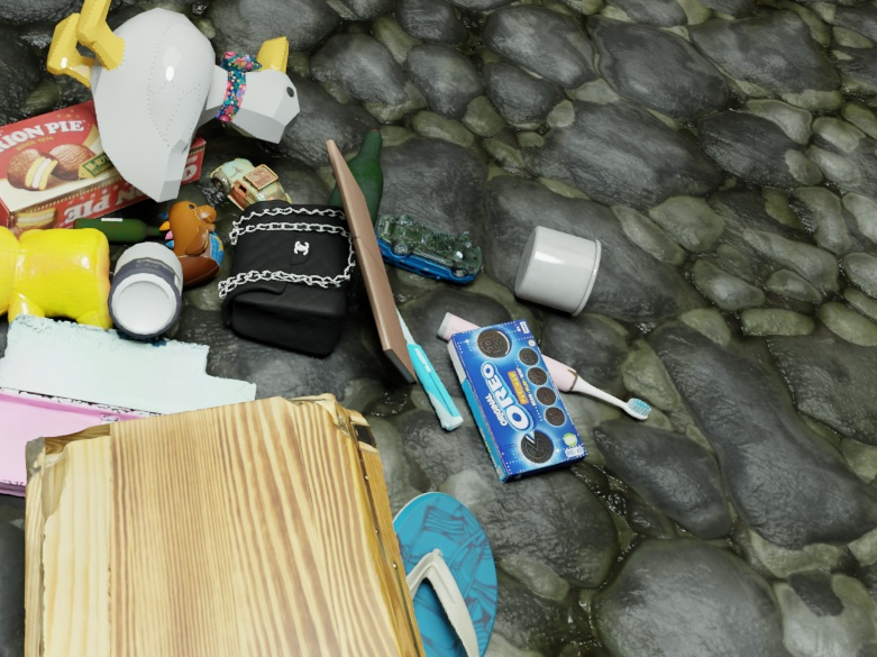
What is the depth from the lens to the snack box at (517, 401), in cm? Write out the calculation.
Opposite edges: (483, 327), (544, 469)
Real span across the line of sight ≈ 14.8 cm
Span in pixels = √((544 - 483)² + (469 - 327)²) = 155 px
Focal length ≈ 1030 px
Distance = focal length · real span / span in pixels = 1030 · 14.8 / 155 = 98.3 cm
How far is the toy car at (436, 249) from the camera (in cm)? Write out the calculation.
Opposite edges: (377, 235), (482, 264)
Real span across the line of sight ≈ 11.7 cm
Span in pixels = √((482 - 377)² + (264 - 235)²) = 109 px
Distance = focal length · real span / span in pixels = 1030 · 11.7 / 109 = 110.6 cm
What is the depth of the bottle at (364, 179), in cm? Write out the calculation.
Opposite edges: (375, 130), (338, 205)
Real span across the line of sight ≈ 9.5 cm
Span in pixels = √((375 - 338)² + (205 - 130)²) = 84 px
Distance = focal length · real span / span in pixels = 1030 · 9.5 / 84 = 116.5 cm
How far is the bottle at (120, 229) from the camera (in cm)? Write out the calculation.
Opposite edges: (73, 226), (167, 230)
Real span across the line of sight ≈ 9.7 cm
Span in pixels = √((167 - 73)² + (230 - 226)²) = 94 px
Distance = focal length · real span / span in pixels = 1030 · 9.7 / 94 = 106.3 cm
